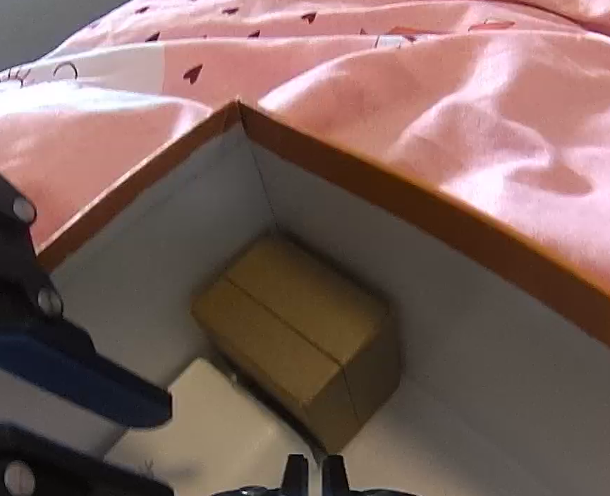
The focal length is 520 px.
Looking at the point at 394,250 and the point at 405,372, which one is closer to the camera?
the point at 394,250

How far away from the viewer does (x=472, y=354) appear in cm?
15.3

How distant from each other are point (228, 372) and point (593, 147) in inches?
8.15

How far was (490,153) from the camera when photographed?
0.242m

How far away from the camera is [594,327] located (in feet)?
0.340

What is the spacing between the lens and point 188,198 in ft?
0.553

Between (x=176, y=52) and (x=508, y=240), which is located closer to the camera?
(x=508, y=240)

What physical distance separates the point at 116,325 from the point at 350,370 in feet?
0.263

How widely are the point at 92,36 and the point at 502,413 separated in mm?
409

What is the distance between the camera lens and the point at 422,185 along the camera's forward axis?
125 mm

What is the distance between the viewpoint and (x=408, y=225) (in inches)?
5.45

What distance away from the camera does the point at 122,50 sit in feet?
1.145

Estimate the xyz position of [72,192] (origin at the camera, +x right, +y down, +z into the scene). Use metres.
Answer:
(-0.112, -0.030, 0.240)

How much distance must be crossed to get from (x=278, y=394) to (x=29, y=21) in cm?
123.7

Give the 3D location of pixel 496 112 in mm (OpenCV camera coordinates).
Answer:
(95, -71, 250)

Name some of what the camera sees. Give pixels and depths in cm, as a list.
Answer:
- box [538,262]: 10.8 cm

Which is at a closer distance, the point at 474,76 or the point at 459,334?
the point at 459,334

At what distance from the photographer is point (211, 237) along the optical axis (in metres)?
0.184
